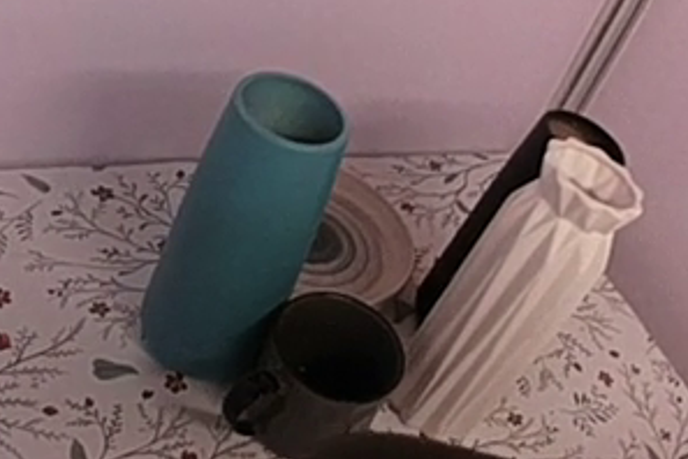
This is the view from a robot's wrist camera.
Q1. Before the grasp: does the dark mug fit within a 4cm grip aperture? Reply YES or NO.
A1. NO

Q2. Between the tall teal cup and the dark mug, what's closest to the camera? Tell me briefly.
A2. The tall teal cup is in front.

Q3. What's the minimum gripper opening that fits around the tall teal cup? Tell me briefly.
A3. My estimate is 8cm.

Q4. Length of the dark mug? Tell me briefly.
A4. It's 12cm long.

